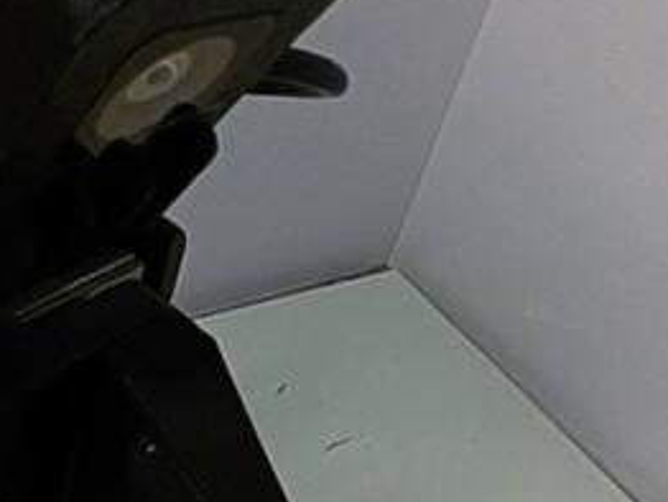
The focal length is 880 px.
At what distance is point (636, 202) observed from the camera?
0.631 meters

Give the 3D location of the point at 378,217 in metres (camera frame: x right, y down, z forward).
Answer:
(0.040, -0.030, 0.794)

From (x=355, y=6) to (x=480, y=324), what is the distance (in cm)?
31.0

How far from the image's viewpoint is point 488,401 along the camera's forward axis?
0.706 meters

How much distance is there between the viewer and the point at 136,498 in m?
0.128

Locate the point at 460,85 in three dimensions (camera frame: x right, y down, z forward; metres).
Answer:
(0.108, -0.144, 0.744)

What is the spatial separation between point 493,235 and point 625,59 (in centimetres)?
20.0

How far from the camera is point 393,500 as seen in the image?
0.592 m

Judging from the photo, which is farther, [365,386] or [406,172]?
[406,172]

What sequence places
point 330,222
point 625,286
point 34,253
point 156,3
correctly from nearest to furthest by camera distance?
point 156,3, point 34,253, point 625,286, point 330,222

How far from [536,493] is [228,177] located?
33.0 centimetres

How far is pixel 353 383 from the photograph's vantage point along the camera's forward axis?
0.681 m

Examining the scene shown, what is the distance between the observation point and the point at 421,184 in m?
0.801

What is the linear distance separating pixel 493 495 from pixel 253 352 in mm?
214

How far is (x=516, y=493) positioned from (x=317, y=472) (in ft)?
0.506

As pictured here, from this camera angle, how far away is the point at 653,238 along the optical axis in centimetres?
62.4

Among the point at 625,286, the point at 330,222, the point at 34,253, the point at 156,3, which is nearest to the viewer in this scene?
the point at 156,3

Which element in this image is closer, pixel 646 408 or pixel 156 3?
pixel 156 3

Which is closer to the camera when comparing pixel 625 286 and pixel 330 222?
pixel 625 286

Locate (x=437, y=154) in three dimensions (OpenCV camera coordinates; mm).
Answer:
(92, -87, 780)

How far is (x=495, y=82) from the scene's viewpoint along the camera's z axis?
2.351ft

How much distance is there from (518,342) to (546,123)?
19.2cm

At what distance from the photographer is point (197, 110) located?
9.1 centimetres
